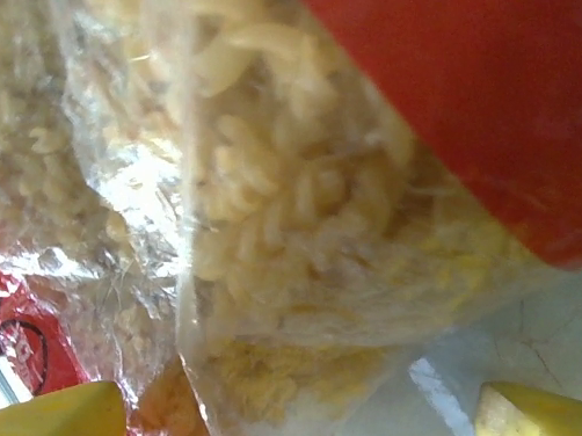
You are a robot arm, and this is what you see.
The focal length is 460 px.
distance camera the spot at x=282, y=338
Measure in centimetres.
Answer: 7.1 cm
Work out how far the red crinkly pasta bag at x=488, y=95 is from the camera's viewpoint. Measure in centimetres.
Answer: 4.4 cm
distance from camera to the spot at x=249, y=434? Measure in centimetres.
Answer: 7.5 cm
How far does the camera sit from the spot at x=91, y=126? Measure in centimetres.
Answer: 8.4 cm
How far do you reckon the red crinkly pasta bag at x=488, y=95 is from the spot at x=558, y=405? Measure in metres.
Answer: 0.060 m
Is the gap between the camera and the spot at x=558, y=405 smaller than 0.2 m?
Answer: Yes
